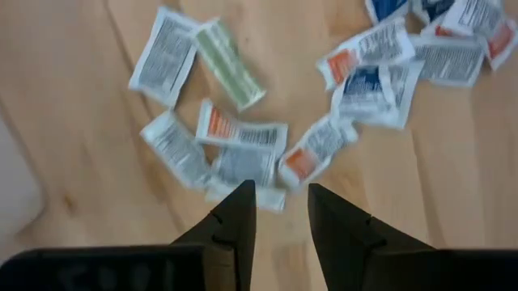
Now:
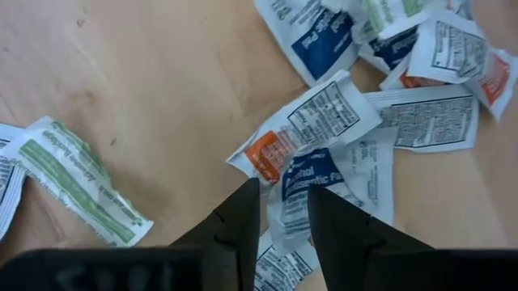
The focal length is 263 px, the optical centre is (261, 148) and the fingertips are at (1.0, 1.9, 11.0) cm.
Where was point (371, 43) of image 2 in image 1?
[422, 1]
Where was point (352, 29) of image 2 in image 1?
out of view
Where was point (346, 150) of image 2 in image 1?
[388, 71]
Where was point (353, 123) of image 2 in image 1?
[397, 53]
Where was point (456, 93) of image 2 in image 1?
[469, 45]
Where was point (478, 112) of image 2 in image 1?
[482, 62]
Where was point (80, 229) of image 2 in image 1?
[219, 90]
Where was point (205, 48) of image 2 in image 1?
out of view
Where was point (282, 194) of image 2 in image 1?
[344, 90]
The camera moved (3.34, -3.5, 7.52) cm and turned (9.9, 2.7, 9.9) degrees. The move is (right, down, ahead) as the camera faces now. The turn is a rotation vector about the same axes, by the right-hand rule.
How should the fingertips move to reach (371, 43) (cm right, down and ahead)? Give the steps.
Same point in image 1: (422, 1)
Lens distortion: small
With the camera's turn undone = (422, 1) rotated by (-9.9, -2.7, -9.9) degrees = (373, 37)
Shift in y = 37 - 43 = -6 px, too small to triangulate
Depth ≈ 10.7 cm
Right of the camera = (x - centre x) * depth / focal length = (371 - 261) * 10.7 / 263 = 4.5 cm
Down from the camera = (y - centre y) * depth / focal length = (43 - 148) * 10.7 / 263 = -4.3 cm
Offset = (right, down, depth) - fingertips = (4.5, -4.3, 10.7) - (1.0, 1.9, 11.0) = (3.5, -6.2, -0.3) cm
Would the fingertips close on that exact spot? no
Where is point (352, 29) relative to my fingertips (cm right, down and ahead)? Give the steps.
Same point in image 1: out of view, so can't triangulate
Depth ≈ 10.6 cm
Right of the camera = (x - centre x) * depth / focal length = (352 - 261) * 10.6 / 263 = 3.7 cm
Down from the camera = (y - centre y) * depth / focal length = (29 - 148) * 10.6 / 263 = -4.8 cm
Offset = (right, down, depth) - fingertips = (3.7, -4.8, 10.6) - (1.0, 1.9, 11.0) = (2.7, -6.7, -0.4) cm
Would the fingertips close on that exact spot? no
